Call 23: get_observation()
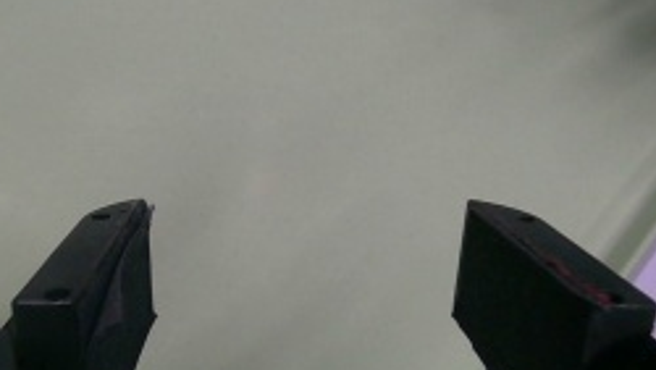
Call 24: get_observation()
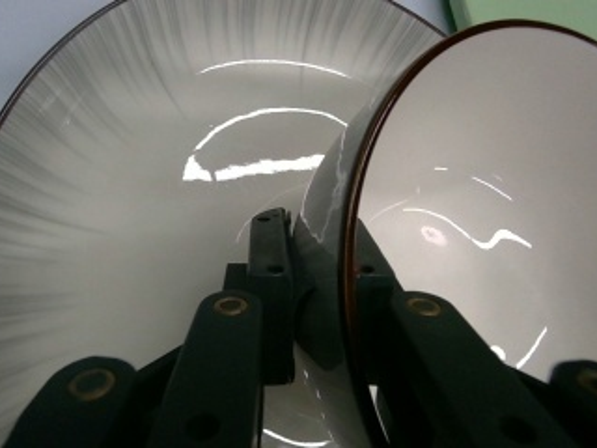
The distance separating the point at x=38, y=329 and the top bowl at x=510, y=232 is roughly 16 cm.
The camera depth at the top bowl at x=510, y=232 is 16 cm.
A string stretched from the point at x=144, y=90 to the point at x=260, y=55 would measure 4 cm.
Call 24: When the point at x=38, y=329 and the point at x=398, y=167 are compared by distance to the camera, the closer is the point at x=38, y=329.
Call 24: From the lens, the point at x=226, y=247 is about 13 cm away.
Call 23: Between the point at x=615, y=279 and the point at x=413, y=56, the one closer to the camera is the point at x=615, y=279.
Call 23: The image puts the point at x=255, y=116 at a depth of 21 cm.
